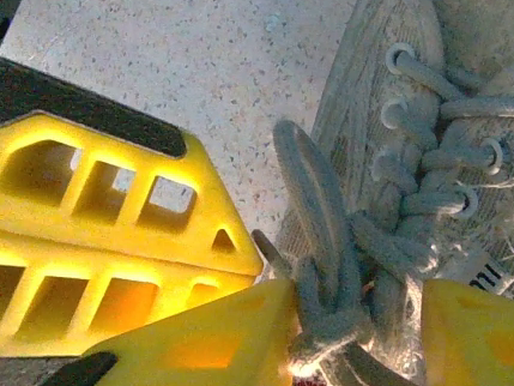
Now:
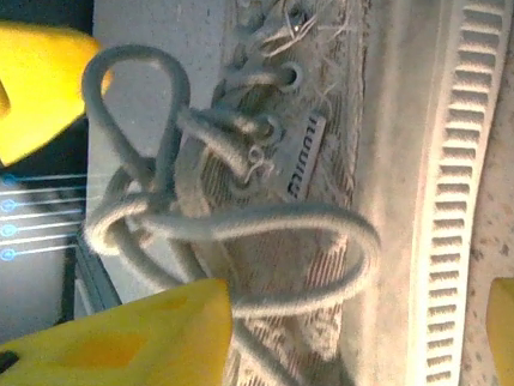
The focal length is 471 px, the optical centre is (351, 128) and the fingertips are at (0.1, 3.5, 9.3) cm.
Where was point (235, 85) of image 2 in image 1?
[420, 209]
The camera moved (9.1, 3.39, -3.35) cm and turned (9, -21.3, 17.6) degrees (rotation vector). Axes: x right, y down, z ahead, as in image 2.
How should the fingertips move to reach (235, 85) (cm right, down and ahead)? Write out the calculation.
In image 1: (420, 209)
Lens distortion: small
Without the rotation = (420, 209) rotated by (-9, 21.3, -17.6) degrees = (664, 246)
Disparity in x = 664 - 235 = 429 px
Pixels from centre = 664 - 351 = 313 px
Depth = (focal length * move right - pixels from centre * move ahead) / disparity = (471 * 9.1 - 313 * (-3.35)) / 429 = (4286.1 - (-1048.55)) / 429 = 5334.65 / 429 = 12.4 cm
Right of the camera = (x - centre x) * depth / focal length = (235 - 351) * 12.4 / 471 = -3.1 cm
Down from the camera = (y - centre y) * depth / focal length = (85 - 128) * 12.4 / 471 = -1.1 cm
Offset = (right, down, depth) - fingertips = (-3.1, -1.1, 12.4) - (0.1, 3.5, 9.3) = (-3.2, -4.6, 3.1) cm
Would closing now pinch that exact spot? no
